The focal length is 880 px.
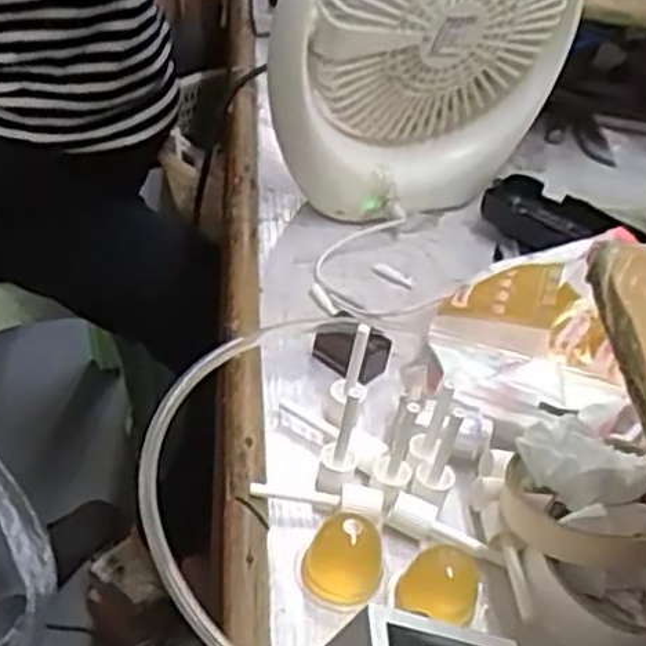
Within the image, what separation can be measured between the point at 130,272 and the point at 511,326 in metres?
0.483

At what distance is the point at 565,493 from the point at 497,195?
0.285 meters

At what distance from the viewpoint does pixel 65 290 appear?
96.0 centimetres

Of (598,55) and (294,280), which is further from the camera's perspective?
(598,55)

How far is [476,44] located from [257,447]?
304mm

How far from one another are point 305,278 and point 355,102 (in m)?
0.120

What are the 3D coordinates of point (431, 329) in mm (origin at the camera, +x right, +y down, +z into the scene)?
(61, 6, 527)

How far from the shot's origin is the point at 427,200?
65.2 centimetres

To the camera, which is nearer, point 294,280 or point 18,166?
point 294,280

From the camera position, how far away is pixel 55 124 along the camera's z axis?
90.2cm

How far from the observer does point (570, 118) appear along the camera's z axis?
834mm

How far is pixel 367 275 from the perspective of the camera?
23.87 inches

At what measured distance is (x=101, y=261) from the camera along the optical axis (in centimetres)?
90.8

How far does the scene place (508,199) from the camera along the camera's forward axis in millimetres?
663

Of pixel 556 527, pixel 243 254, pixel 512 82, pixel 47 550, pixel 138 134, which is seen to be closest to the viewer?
pixel 556 527

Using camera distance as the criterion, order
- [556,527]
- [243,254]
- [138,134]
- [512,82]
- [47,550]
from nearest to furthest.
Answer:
1. [556,527]
2. [243,254]
3. [512,82]
4. [47,550]
5. [138,134]

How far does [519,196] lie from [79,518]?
89.9 centimetres

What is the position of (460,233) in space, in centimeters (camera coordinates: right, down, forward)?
(9.5, -6.0, 66.2)

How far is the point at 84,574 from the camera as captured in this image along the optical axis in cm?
113.6

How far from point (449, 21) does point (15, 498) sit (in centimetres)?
62.6

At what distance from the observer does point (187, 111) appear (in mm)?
1142

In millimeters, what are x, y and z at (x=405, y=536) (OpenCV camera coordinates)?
(40, 106, 433)

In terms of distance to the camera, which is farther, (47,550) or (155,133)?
(155,133)
